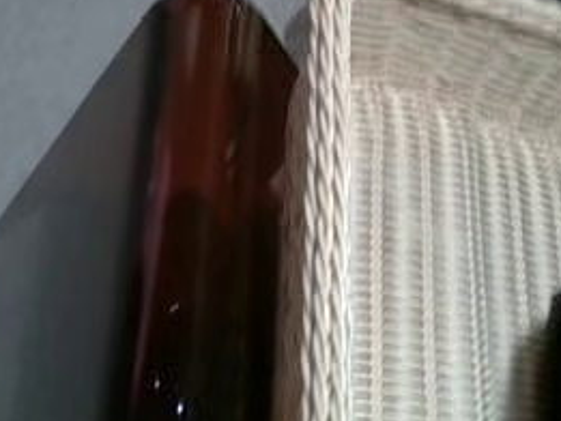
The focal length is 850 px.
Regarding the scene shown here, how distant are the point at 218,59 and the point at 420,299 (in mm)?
132

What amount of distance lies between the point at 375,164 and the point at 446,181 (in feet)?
0.124

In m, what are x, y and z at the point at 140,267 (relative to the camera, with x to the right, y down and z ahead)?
(-0.053, 0.022, 0.317)

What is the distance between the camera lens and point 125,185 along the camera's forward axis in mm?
345

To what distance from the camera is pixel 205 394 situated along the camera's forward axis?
29.6 centimetres

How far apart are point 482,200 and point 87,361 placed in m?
0.194

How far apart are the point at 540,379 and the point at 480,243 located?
64 millimetres

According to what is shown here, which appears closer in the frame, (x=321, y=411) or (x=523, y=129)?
(x=321, y=411)

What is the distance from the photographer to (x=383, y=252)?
0.364m

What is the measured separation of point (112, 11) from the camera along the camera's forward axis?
77.7 centimetres

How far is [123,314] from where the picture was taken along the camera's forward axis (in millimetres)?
312

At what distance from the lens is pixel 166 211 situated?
1.062 ft

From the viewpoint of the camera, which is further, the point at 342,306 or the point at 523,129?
the point at 523,129

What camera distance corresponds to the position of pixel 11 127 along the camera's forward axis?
694 millimetres

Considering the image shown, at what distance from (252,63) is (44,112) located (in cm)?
39.6

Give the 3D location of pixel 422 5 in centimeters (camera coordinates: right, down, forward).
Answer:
(6.1, -8.9, 37.0)

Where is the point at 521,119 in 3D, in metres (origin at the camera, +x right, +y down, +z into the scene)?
(0.117, -0.045, 0.425)

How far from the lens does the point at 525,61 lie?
15.69 inches

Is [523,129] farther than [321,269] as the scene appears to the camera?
Yes

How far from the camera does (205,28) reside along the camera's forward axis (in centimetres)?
35.9

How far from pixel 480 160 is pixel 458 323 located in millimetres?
85
